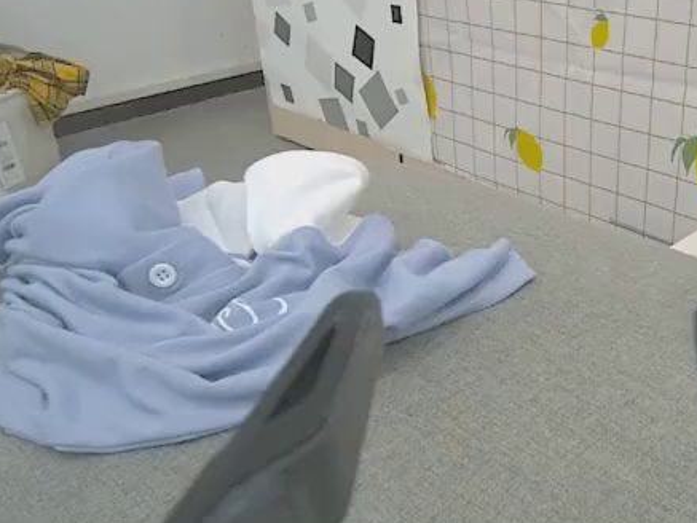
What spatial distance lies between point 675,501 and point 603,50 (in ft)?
2.772

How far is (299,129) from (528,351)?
141.0 cm

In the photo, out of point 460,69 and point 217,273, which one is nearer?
point 217,273

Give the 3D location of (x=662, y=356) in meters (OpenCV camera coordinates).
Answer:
(0.145, 0.045, 0.345)

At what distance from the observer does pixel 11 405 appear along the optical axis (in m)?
0.378

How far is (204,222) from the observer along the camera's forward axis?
19.97 inches

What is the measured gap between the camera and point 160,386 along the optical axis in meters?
0.353

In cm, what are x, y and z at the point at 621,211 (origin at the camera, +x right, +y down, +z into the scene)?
(38.4, -7.1, 106.1)

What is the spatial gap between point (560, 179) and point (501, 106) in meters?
0.151

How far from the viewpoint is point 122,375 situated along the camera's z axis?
357mm

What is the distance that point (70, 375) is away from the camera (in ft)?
1.222

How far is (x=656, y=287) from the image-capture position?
413 mm

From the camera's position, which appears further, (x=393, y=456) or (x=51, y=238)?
(x=51, y=238)

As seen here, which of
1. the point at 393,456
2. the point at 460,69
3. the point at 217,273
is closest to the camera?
the point at 393,456

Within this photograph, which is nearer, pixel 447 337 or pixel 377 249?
pixel 447 337

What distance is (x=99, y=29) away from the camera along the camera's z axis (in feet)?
6.289

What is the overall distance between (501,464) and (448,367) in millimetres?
70

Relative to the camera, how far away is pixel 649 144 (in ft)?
3.231

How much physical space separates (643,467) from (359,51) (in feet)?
4.069

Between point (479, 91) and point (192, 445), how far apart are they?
978 millimetres

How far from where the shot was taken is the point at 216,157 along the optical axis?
5.740 feet

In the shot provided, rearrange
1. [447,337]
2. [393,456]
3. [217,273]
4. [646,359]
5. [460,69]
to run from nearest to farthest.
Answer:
[393,456] < [646,359] < [447,337] < [217,273] < [460,69]

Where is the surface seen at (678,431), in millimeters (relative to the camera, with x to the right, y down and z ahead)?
(131, 69, 297)
